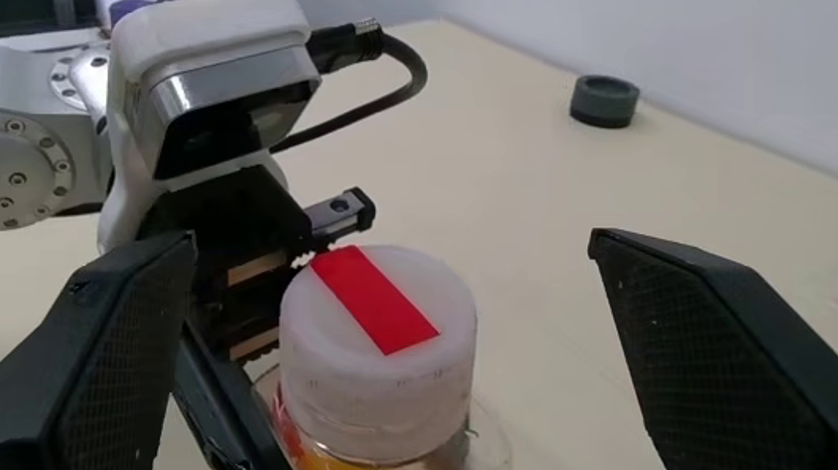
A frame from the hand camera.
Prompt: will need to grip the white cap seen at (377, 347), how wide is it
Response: 3.7 centimetres

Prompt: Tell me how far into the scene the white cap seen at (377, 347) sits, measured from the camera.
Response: 11.5 centimetres

